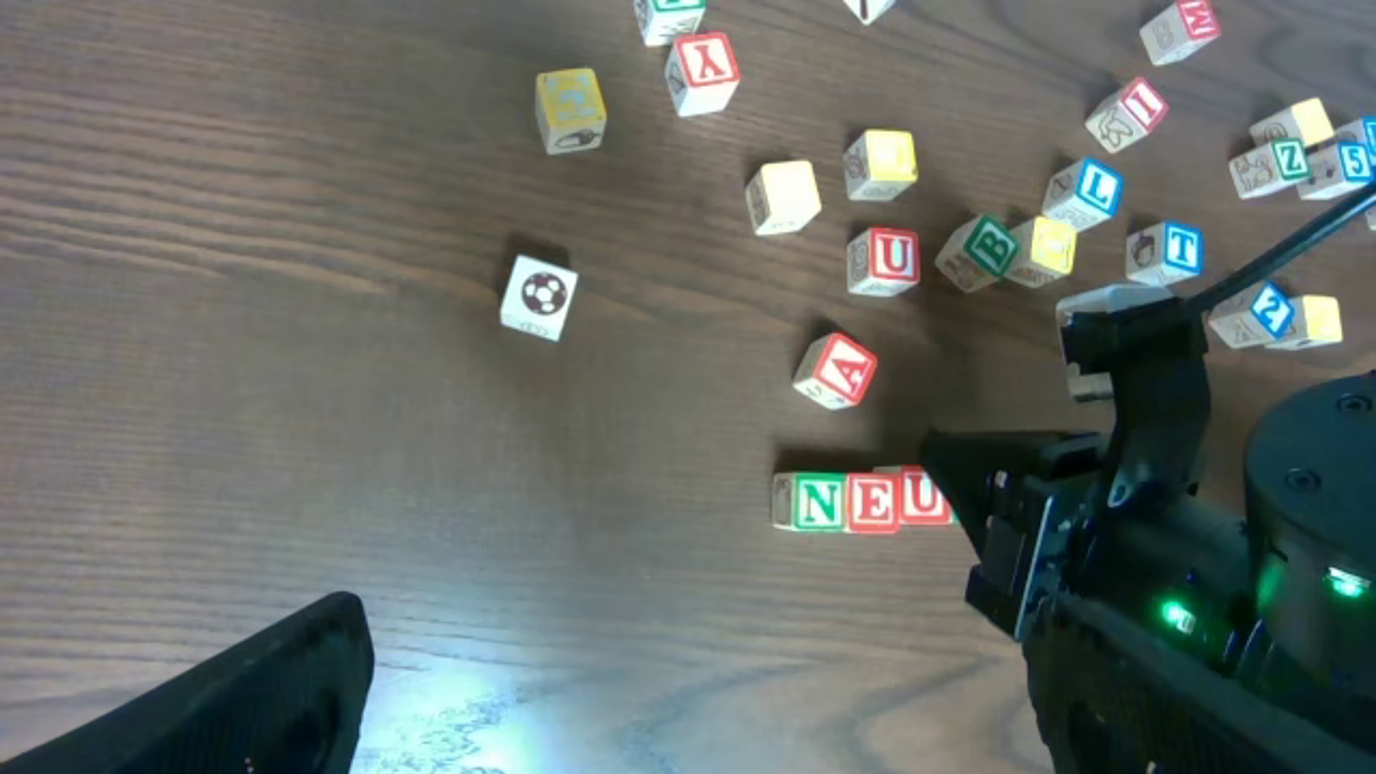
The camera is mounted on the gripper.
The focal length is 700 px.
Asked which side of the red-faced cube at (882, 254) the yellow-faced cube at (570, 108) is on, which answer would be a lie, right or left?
right
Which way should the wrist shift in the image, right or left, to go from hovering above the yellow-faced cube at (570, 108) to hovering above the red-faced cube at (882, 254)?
right
